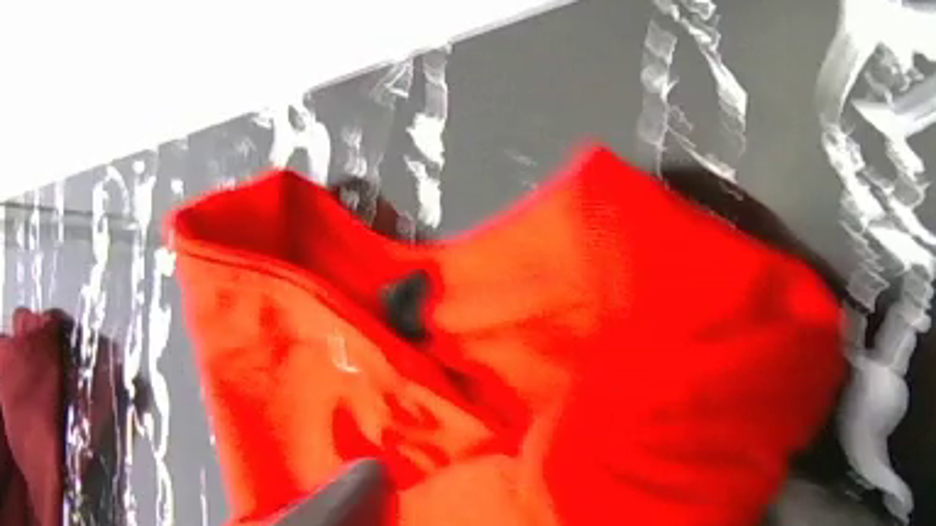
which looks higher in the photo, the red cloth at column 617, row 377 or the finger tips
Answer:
The red cloth at column 617, row 377 is higher in the photo.
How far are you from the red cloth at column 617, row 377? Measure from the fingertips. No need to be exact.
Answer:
I estimate 2 centimeters.
